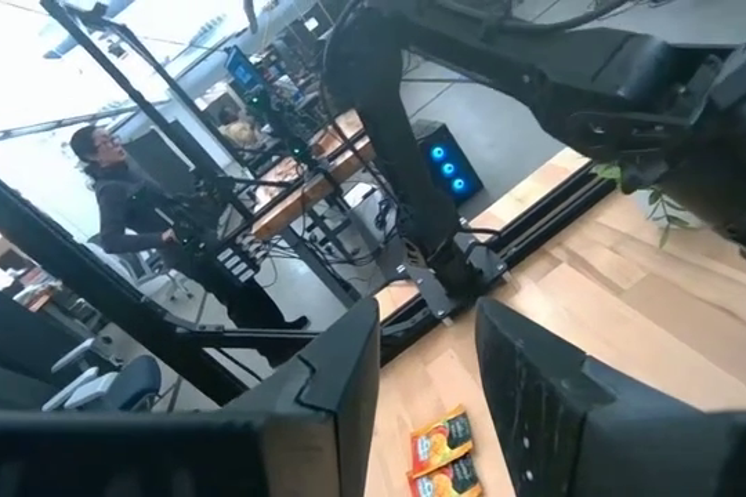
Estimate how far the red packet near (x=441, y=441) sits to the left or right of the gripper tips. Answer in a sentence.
To line the gripper up with the red packet near (x=441, y=441), it needs to move 4.3 centimeters right.
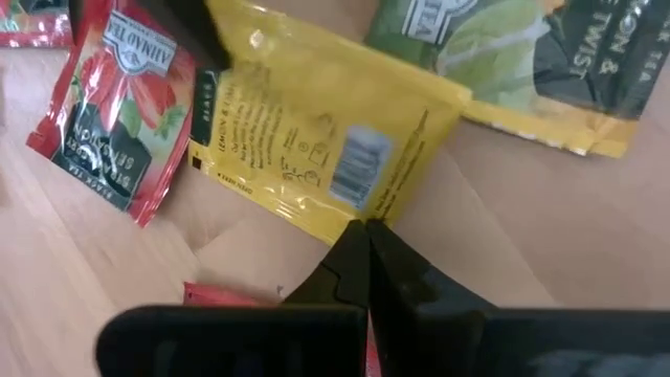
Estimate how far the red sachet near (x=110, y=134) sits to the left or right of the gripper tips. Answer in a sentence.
To line the gripper up with the red sachet near (x=110, y=134), it needs to move 8.2 centimeters left.
